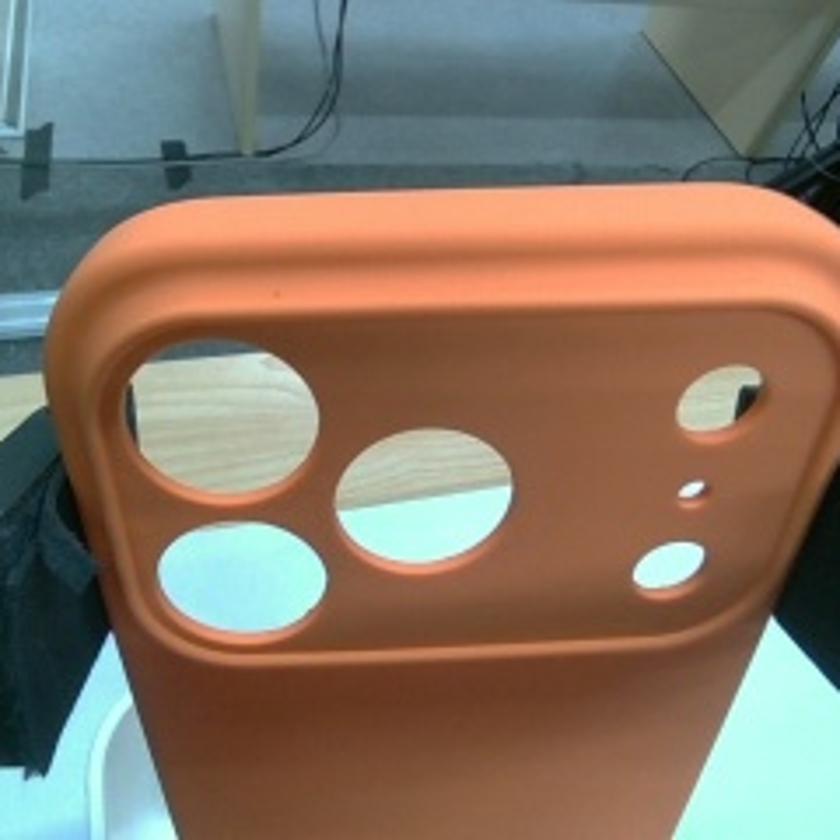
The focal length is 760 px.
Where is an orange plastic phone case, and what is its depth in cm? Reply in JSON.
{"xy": [491, 698], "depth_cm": 9.0}
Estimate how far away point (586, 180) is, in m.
1.638
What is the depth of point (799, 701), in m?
0.288
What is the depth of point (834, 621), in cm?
8.1
